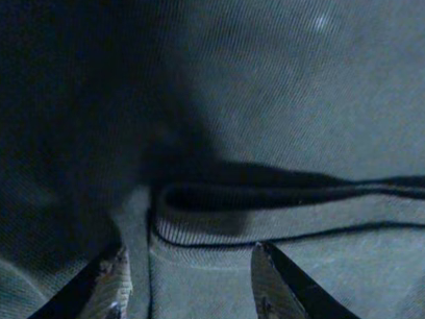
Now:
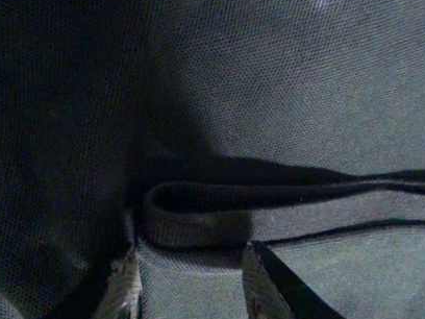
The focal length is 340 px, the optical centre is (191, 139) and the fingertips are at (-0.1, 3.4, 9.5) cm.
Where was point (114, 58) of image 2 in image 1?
[133, 74]
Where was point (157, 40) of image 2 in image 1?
[171, 57]
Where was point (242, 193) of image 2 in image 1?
[246, 195]
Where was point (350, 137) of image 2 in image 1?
[346, 145]
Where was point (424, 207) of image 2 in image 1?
[416, 211]
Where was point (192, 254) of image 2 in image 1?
[200, 249]
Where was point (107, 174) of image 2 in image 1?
[124, 176]
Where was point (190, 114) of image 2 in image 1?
[199, 122]
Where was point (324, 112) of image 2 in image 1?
[322, 122]
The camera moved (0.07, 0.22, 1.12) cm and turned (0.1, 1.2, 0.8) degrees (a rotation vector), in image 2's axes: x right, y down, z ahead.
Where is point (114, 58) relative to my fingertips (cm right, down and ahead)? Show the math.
Same point in image 1: (133, 74)
Lens distortion: small
Without the rotation = (133, 74) rotated by (-0.1, -1.2, -0.8) degrees = (125, 75)
Disparity in y = 75 - 58 = 17 px
Pixels from centre = 75 - 139 = -64 px
Depth = (focal length × move down - pixels from centre × move ahead) / disparity = (340 × 0.22 - (-64) × 1.12) / 17 = (74.8 - (-71.68)) / 17 = 146.48 / 17 = 8.6 cm
Right of the camera = (x - centre x) × depth / focal length = (114 - 191) × 8.6 / 340 = -1.9 cm
Down from the camera = (y - centre y) × depth / focal length = (58 - 139) × 8.6 / 340 = -2.0 cm
From the fingertips = (right, down, depth) - fingertips = (-1.9, -2.0, 8.6) - (-0.1, 3.4, 9.5) = (-1.8, -5.4, -0.9) cm
Would closing now pinch that exact spot? no
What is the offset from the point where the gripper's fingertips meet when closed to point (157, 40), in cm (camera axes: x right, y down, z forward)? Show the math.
Same point in image 1: (171, 57)
Lens distortion: small
Without the rotation = (171, 57) rotated by (-0.1, -1.2, -0.8) degrees = (163, 58)
Disparity in y = 58 - 40 = 18 px
Pixels from centre = 58 - 139 = -81 px
Depth = (focal length × move down - pixels from centre × move ahead) / disparity = (340 × 0.22 - (-81) × 1.12) / 18 = (74.8 - (-90.72)) / 18 = 165.52 / 18 = 9.2 cm
Right of the camera = (x - centre x) × depth / focal length = (157 - 191) × 9.2 / 340 = -0.9 cm
Down from the camera = (y - centre y) × depth / focal length = (40 - 139) × 9.2 / 340 = -2.7 cm
From the fingertips = (right, down, depth) - fingertips = (-0.9, -2.7, 9.2) - (-0.1, 3.4, 9.5) = (-0.8, -6.1, -0.3) cm
Would closing now pinch that exact spot? no
